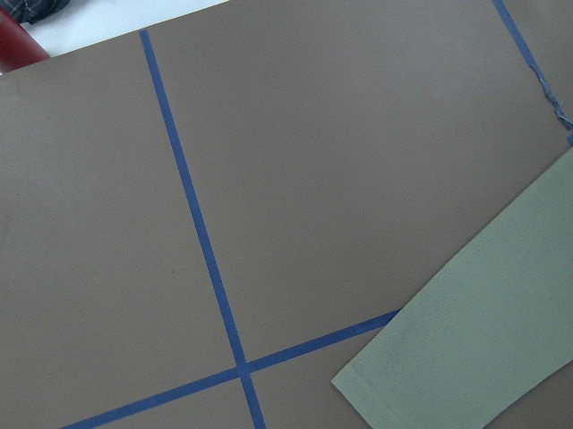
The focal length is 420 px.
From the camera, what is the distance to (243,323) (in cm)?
40.6

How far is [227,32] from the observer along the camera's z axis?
0.475 meters

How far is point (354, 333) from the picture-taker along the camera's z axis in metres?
0.401

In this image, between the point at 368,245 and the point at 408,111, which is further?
the point at 408,111

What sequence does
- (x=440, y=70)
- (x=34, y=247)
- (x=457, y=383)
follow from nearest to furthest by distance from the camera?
(x=457, y=383) → (x=34, y=247) → (x=440, y=70)

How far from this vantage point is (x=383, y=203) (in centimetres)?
42.7

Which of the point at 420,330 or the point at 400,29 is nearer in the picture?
the point at 420,330

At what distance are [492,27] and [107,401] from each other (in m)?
0.564

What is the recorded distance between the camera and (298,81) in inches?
18.09

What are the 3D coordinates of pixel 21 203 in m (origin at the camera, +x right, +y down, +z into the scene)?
(-0.281, -0.014, 0.440)

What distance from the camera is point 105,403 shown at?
1.292 feet

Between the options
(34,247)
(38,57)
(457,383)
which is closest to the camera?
(457,383)

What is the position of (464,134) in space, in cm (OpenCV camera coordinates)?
(18.7, -8.7, 44.0)

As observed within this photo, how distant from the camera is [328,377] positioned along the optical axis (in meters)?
0.393

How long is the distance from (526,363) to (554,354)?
2.8 cm

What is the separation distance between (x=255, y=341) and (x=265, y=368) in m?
0.026

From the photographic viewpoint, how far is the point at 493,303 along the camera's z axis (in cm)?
40.1

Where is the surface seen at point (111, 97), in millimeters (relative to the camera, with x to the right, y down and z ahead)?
(-195, -133, 463)

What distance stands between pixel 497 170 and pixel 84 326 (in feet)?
1.463

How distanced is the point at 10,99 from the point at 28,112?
28mm

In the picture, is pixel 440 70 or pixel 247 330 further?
pixel 440 70

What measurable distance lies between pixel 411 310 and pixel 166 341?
238mm

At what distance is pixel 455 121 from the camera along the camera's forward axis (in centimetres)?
44.4
